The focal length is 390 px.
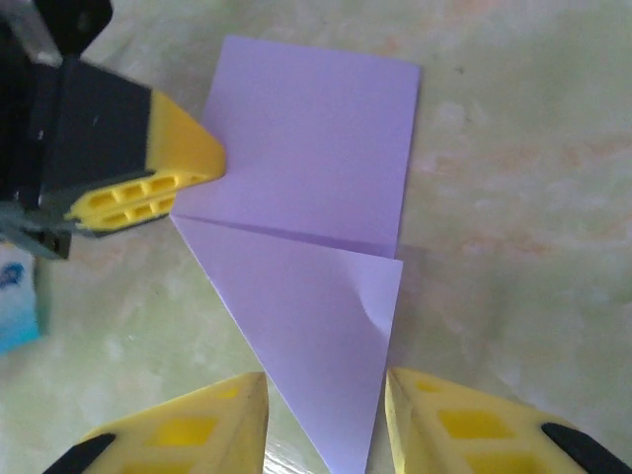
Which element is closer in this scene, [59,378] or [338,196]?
[338,196]

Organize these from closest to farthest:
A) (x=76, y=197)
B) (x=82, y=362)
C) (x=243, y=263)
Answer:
(x=76, y=197)
(x=243, y=263)
(x=82, y=362)

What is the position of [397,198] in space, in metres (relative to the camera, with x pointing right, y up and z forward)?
(0.036, 0.018, 0.178)

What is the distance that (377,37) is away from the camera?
0.689 feet

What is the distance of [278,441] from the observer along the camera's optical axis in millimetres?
168

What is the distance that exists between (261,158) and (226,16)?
148mm

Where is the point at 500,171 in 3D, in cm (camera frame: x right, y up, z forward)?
(7.8, 2.9, 16.5)

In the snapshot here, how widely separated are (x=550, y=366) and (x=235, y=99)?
0.18 metres

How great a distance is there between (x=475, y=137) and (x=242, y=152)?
10.8cm

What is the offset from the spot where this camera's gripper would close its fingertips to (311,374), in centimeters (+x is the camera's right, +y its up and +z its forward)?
(-0.5, -1.9, 6.3)

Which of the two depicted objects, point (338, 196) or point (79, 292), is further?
point (79, 292)

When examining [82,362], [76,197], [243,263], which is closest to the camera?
[76,197]

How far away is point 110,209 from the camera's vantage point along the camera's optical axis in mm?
156

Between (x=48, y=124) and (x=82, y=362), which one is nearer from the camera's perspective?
(x=48, y=124)

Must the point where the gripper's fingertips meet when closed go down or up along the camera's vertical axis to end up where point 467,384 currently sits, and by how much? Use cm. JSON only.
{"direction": "down", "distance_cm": 2.0}

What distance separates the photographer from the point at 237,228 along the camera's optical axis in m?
0.17

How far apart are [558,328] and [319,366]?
9.1 centimetres

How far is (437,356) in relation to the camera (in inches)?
6.04

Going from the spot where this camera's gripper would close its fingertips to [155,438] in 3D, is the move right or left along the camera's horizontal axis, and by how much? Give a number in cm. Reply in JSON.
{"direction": "left", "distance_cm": 3.0}

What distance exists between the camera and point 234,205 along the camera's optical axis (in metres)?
0.17

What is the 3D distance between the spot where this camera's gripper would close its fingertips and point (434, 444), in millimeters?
38

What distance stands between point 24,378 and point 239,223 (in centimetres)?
19.0

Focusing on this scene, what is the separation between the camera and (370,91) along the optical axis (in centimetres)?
19.4

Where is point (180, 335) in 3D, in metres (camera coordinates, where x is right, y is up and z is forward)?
(-0.074, -0.052, 0.203)

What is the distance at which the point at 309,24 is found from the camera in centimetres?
23.3

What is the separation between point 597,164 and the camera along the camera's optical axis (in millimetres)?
151

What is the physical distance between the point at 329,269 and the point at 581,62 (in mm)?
141
